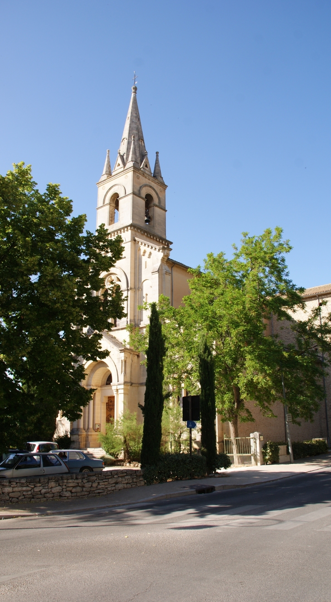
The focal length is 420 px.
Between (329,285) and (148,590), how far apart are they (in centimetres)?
3405

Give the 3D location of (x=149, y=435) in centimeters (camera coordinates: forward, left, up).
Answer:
(1518, 56, -480)

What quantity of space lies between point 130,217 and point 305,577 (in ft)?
91.1

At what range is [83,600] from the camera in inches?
168

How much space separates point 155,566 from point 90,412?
2415 cm

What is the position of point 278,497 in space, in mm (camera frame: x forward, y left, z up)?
(10961, -2923, -5079)

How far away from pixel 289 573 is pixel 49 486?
29.5ft

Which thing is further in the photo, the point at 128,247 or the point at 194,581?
the point at 128,247

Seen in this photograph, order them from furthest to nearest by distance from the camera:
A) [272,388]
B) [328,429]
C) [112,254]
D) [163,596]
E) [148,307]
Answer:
1. [328,429]
2. [148,307]
3. [272,388]
4. [112,254]
5. [163,596]

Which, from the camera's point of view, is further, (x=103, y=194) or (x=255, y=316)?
(x=103, y=194)

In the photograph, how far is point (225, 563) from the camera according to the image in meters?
5.42

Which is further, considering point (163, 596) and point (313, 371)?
point (313, 371)

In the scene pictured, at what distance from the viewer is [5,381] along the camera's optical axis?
1269cm

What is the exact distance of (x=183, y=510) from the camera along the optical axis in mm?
9812

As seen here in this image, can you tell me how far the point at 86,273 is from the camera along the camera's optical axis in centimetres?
1353

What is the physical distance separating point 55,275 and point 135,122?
90.8 ft

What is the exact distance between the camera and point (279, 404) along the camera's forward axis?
101ft

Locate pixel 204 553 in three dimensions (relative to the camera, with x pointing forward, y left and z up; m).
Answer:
(5.97, -0.55, -3.54)

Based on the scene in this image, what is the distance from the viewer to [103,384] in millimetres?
29656

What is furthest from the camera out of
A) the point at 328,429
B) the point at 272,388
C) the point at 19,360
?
the point at 328,429

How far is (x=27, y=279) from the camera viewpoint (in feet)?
40.0

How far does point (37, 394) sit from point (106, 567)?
8175mm

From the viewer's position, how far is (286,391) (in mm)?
22031
